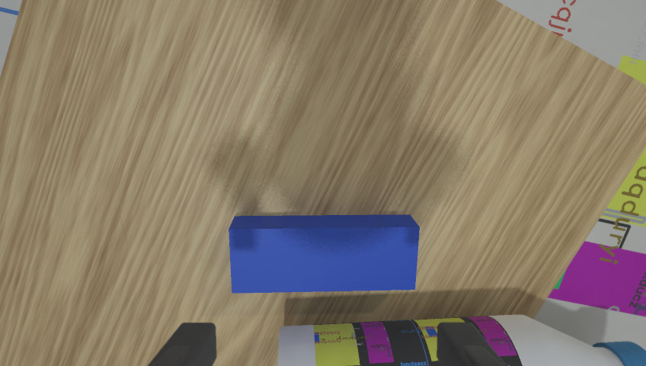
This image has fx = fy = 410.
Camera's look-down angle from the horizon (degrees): 75
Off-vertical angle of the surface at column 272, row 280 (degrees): 90
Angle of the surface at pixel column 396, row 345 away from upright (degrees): 14
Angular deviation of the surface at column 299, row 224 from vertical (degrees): 1
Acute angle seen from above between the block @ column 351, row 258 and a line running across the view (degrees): 1
